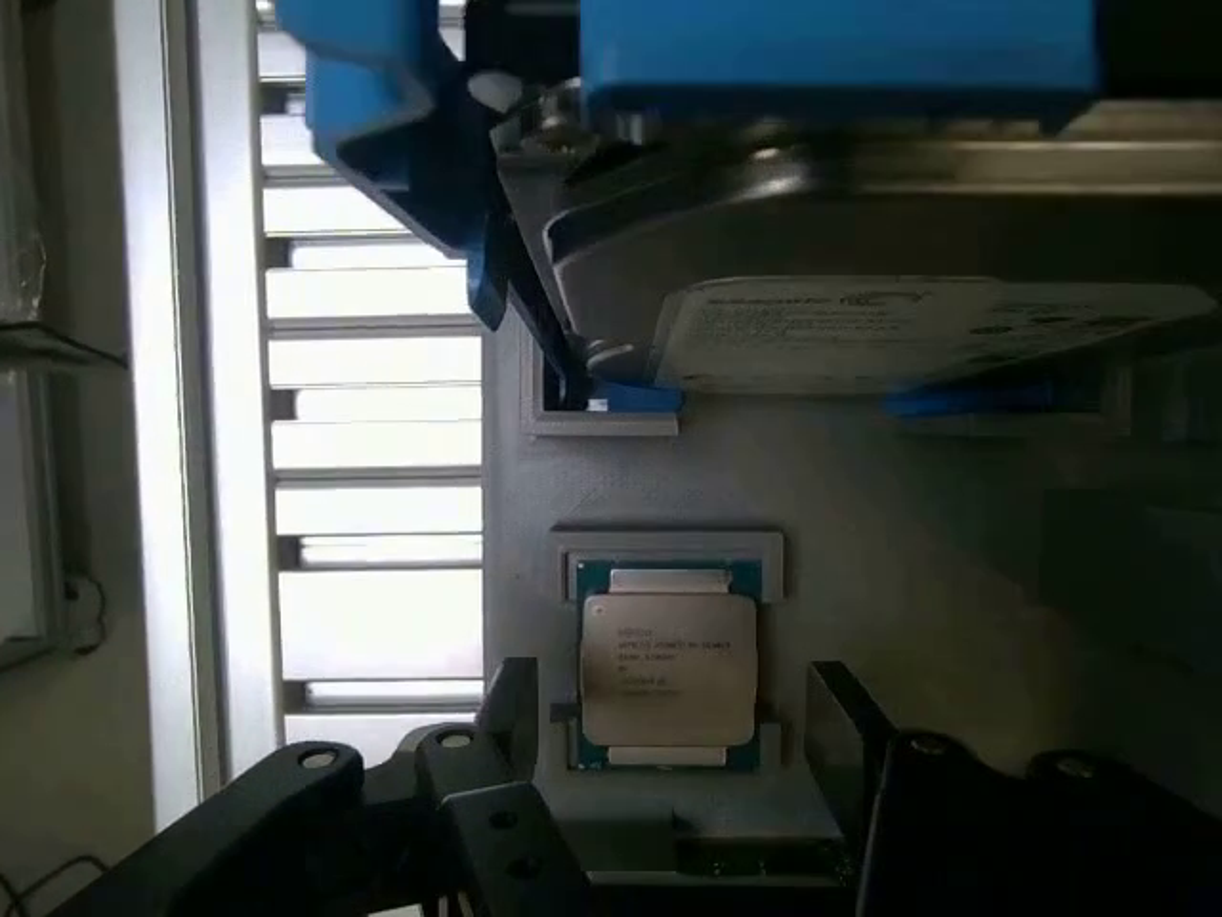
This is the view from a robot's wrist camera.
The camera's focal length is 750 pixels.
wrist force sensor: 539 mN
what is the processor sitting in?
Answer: a grey holder
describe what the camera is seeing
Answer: A black gripper is open around a CPU seated in a grey holder, with a labelled hard drive and blue parts above it and bright slatted metal framing on the left.
how wide the cpu at 665,669 is, in cm?
Answer: 4.3
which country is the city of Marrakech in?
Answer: Morocco
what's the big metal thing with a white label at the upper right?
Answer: a hard drive
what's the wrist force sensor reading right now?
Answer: The wrist force sensor reads 539 mN.
How far is the cpu at 665,669 from where the picture was taken, in cm?
Answer: 18.1
